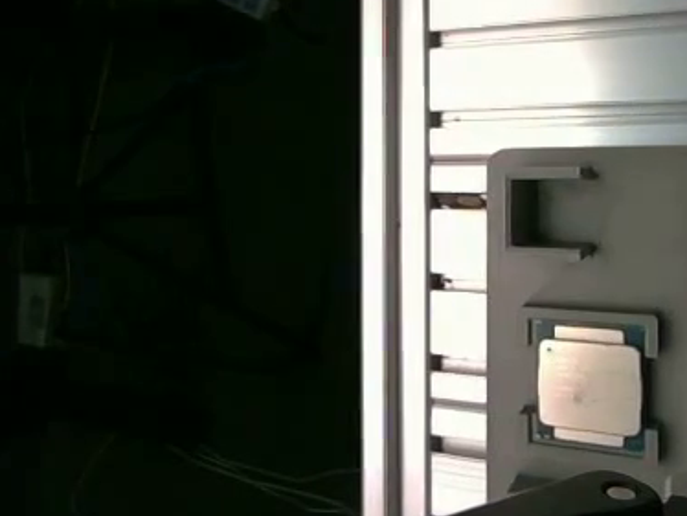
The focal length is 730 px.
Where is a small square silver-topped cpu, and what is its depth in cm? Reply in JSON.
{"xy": [590, 382], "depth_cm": 31.3}
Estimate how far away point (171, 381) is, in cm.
156.6
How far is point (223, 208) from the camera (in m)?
1.502
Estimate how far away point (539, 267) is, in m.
0.340
